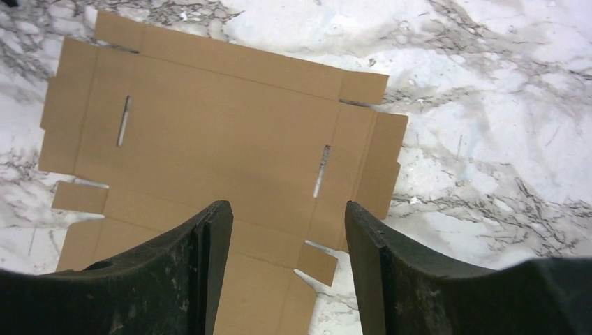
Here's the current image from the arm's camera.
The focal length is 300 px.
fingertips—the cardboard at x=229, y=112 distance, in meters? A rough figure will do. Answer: 0.17 meters
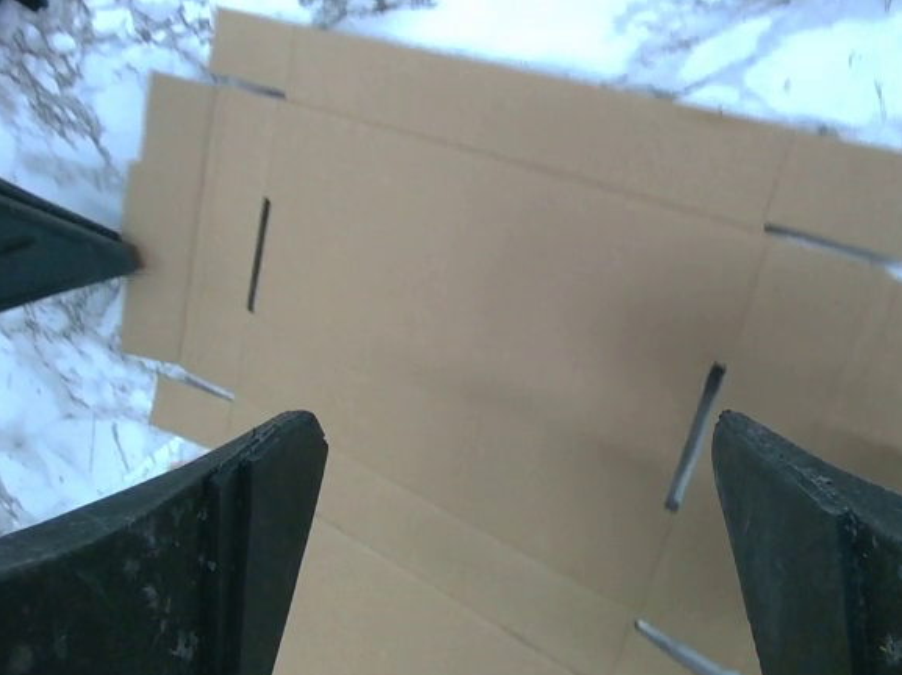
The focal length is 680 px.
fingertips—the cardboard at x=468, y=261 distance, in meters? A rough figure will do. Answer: 0.11 meters
